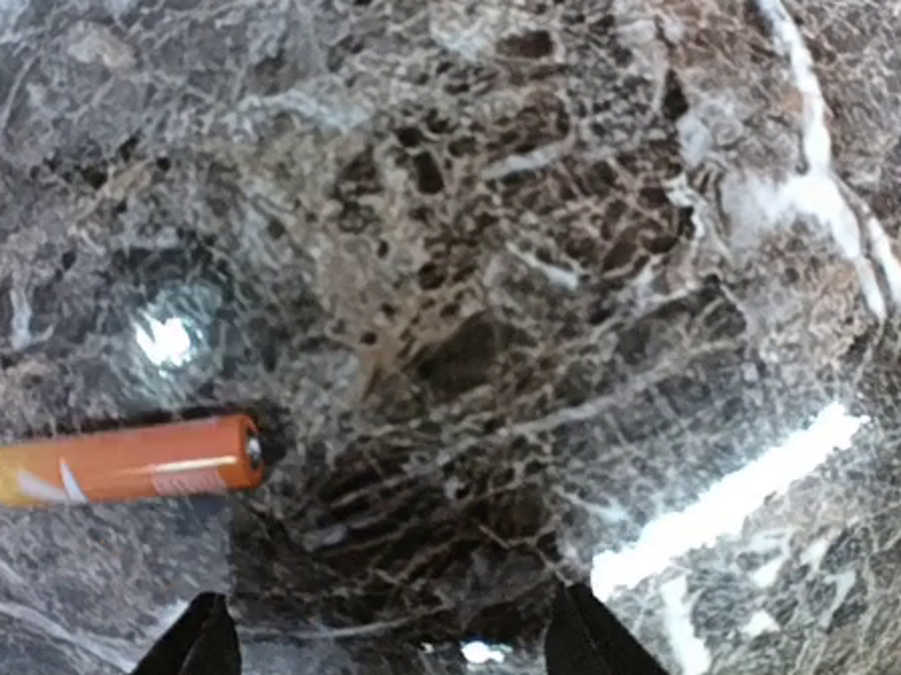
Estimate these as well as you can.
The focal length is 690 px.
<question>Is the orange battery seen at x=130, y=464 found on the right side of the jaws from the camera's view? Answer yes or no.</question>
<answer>no</answer>
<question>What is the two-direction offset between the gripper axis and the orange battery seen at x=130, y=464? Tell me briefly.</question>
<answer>Shift 38 millimeters left and 22 millimeters up.</answer>
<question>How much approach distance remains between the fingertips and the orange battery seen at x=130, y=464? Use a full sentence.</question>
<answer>Depth-wise, along the approach, the orange battery seen at x=130, y=464 lies in front of the fingers by 10 millimeters.</answer>
